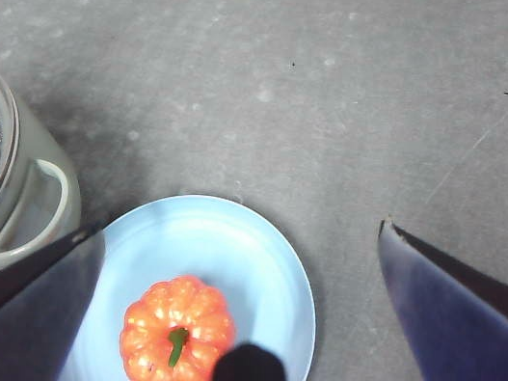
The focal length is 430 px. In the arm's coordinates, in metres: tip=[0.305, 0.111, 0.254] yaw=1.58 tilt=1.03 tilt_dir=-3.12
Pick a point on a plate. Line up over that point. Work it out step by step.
Plate: at (216, 236)
Where the gripper would land: (245, 374)
Error right in the image ≈ -0.026 m
Error up in the image ≈ 0.107 m
Image right, in the arm's axes = (cos(yaw), sin(yaw)) = (cos(1.58), sin(1.58)) = (-0.009, 1.000)
Image up, in the arm's axes = (-sin(yaw), cos(yaw)) = (-1.000, -0.009)
Move = error right × image right + error up × image up = -0.026 × (-0.009, 1.000) + 0.107 × (-1.000, -0.009) = (-0.107, -0.027) m
Goal = tip + move = (0.305, 0.111) + (-0.107, -0.027) = (0.198, 0.084) m
Length of the move = √((-0.107)² + (-0.027)²) = 0.110 m
Already lined up (within 0.02 m)? 0.110 ≥ 0.02, so no
